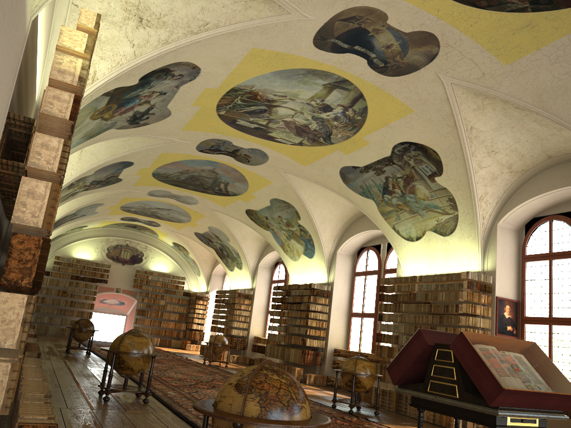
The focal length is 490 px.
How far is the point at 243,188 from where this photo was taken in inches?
794

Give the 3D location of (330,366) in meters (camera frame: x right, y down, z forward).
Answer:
(1.75, 5.56, 19.26)

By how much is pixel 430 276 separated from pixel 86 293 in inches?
958

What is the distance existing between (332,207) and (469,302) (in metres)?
6.94

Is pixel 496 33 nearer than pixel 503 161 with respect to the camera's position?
Yes

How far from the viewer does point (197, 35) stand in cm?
891

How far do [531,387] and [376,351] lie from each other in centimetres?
1020

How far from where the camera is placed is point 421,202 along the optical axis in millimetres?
14369

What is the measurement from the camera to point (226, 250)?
2838 centimetres

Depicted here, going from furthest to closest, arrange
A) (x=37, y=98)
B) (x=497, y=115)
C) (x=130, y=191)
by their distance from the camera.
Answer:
(x=130, y=191) → (x=497, y=115) → (x=37, y=98)

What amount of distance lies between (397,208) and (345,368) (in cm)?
529

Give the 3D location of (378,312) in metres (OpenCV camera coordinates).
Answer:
(3.48, 3.30, 18.40)

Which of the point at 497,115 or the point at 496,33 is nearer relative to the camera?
the point at 496,33

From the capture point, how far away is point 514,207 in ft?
42.2

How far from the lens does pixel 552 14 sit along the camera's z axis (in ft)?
26.7

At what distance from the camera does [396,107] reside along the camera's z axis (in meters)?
11.8

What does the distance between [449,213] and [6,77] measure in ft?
39.3

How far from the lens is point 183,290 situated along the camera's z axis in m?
35.1

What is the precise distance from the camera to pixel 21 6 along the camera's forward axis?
382 cm

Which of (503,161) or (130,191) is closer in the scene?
(503,161)

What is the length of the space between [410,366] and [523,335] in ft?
26.5

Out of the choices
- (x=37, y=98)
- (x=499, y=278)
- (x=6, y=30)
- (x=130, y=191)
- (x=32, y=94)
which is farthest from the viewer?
(x=130, y=191)

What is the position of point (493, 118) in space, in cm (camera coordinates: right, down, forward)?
(467, -237, 1112)
